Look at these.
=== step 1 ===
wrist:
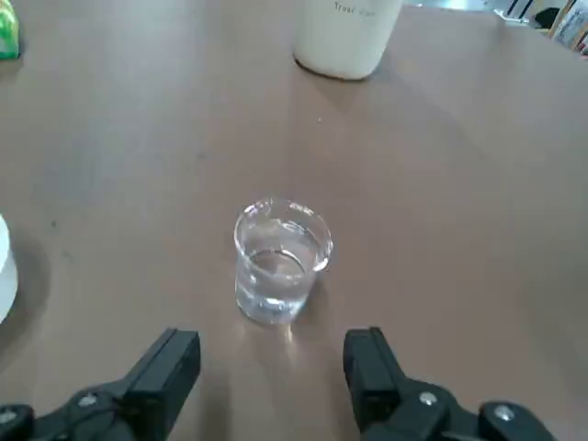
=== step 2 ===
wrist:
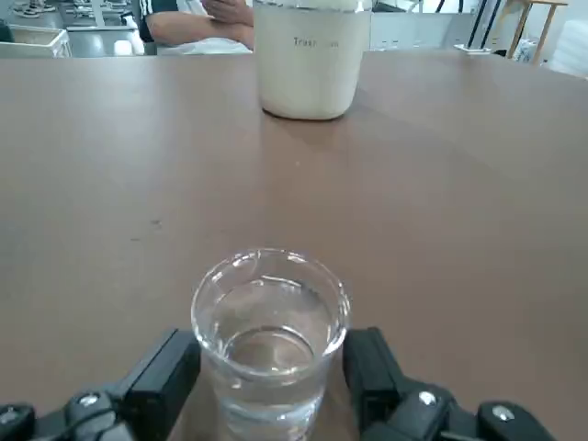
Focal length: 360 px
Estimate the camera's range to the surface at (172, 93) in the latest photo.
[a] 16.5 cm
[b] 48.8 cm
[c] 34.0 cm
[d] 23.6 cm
b

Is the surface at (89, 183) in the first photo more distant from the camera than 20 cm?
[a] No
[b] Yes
b

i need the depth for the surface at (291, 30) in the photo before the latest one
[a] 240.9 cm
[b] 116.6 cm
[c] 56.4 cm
c

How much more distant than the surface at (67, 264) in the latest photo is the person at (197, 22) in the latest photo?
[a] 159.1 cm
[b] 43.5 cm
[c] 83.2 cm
c

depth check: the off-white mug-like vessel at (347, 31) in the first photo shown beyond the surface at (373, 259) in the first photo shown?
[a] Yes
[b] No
a

